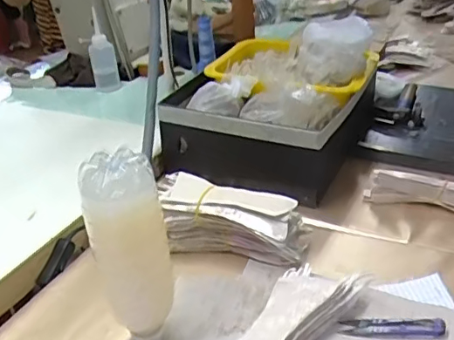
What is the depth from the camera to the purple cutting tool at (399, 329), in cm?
52.6
